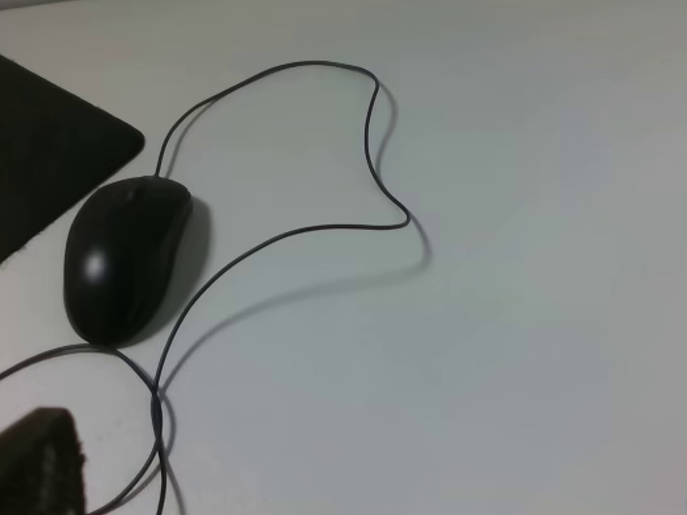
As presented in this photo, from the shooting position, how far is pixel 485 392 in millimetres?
409

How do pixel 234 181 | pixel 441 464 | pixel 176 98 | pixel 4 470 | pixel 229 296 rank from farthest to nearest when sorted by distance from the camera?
pixel 176 98 → pixel 234 181 → pixel 229 296 → pixel 441 464 → pixel 4 470

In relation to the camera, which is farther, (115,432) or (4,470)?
(115,432)

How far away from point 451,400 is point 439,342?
35mm

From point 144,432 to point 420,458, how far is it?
5.53 inches

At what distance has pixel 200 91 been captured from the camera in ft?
1.917

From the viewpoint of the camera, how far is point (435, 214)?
49.0 cm

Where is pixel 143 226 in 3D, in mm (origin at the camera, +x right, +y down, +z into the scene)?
(-113, -18, 458)

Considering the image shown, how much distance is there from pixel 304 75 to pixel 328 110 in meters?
0.044

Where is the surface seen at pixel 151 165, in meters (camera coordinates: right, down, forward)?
(-0.128, -0.061, 0.539)

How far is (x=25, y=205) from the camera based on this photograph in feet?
1.701

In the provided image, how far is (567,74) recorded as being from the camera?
56.4cm

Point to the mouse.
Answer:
(122,258)

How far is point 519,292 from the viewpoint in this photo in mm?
447

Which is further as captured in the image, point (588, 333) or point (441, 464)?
point (588, 333)

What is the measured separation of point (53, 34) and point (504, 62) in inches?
13.83

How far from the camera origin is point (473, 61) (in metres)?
0.582

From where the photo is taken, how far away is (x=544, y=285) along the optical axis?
44.8 cm
